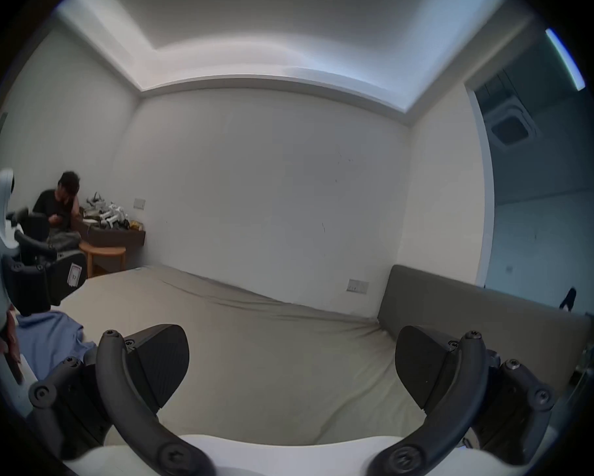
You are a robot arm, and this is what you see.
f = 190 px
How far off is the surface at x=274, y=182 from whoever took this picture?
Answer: 143 cm
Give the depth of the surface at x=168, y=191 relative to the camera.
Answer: 141 cm
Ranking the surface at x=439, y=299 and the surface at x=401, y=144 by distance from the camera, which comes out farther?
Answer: The surface at x=401, y=144
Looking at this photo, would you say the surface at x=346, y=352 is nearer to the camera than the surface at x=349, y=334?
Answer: Yes
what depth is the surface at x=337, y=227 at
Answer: 143 cm
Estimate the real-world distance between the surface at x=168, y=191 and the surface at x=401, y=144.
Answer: 222 cm
